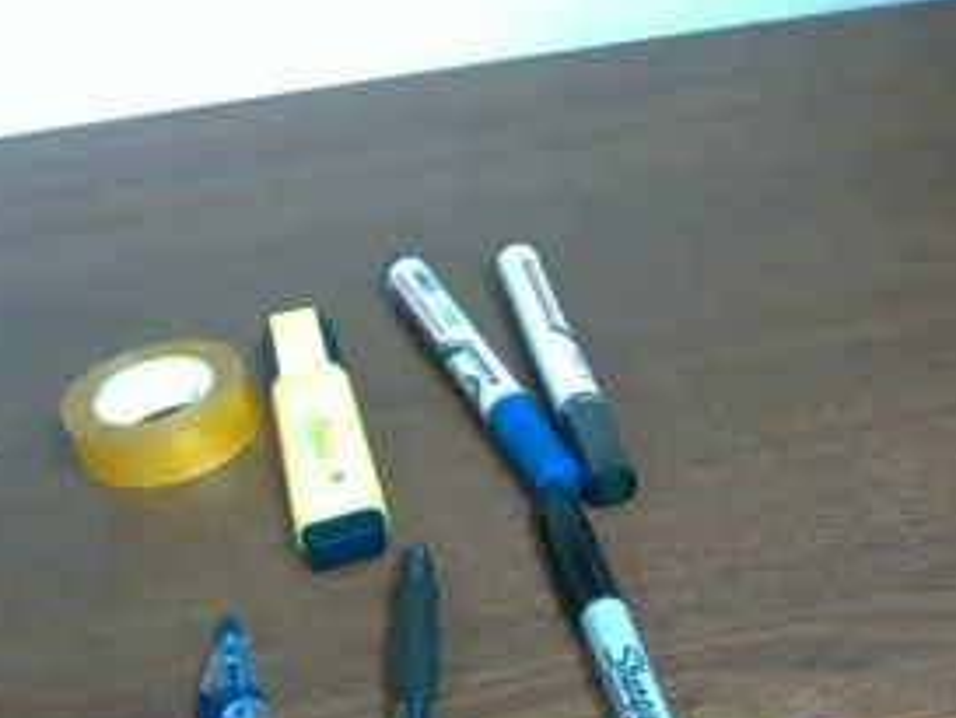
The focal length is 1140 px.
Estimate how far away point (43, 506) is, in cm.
34.8
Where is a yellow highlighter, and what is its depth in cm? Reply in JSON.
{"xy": [341, 520], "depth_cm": 31.9}
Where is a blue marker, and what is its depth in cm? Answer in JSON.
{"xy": [520, 429], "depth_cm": 34.4}
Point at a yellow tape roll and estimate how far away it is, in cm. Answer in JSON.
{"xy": [162, 411], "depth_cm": 36.4}
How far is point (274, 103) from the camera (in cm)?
56.3
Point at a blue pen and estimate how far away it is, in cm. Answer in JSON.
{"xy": [232, 705], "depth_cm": 27.7}
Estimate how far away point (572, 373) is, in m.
0.361
